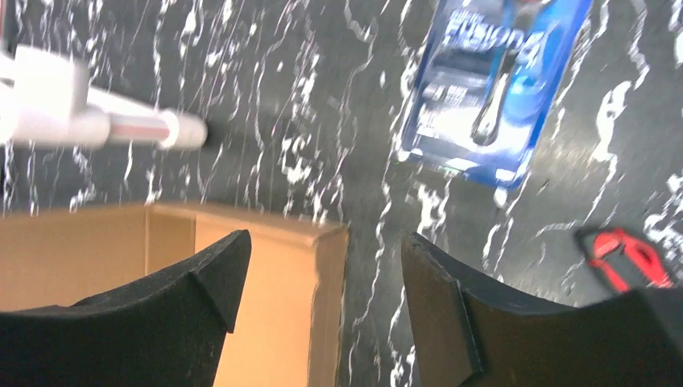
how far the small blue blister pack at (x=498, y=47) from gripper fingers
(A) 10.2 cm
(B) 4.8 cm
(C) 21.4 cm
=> (C) 21.4 cm
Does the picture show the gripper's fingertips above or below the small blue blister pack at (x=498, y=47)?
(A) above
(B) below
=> (B) below
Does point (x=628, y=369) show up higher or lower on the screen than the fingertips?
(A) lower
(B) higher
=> (A) lower
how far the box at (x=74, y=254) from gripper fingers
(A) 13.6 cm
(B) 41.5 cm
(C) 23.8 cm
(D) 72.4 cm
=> (C) 23.8 cm
